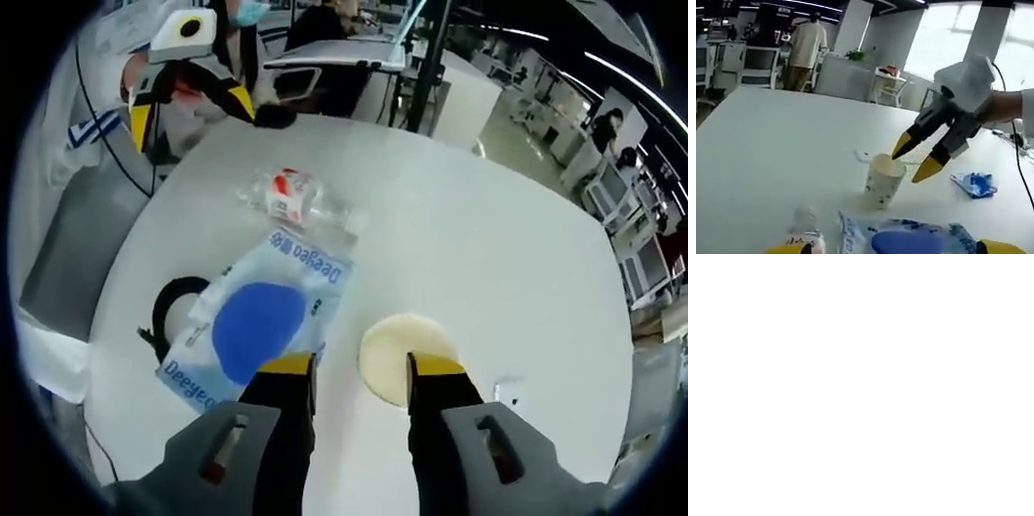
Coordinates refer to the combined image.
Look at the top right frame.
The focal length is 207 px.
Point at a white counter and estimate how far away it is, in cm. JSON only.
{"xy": [761, 156], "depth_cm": 37.6}
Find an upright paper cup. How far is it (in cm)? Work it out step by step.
Pixel: (884, 180)
Edges: (868, 172), (897, 188)
Span in pixels = sqrt((897 - 868)**2 + (188 - 172)**2) = 33 px
True span ~ 5.6 cm
Distance = focal length * true span / span in pixels = 207 * 5.6 / 33 = 35.1 cm
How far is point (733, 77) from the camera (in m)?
3.324
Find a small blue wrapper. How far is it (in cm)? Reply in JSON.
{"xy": [974, 183], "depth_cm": 55.3}
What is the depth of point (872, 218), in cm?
33.9
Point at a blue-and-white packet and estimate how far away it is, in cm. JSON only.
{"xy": [906, 247], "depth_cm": 27.7}
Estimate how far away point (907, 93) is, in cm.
411.0
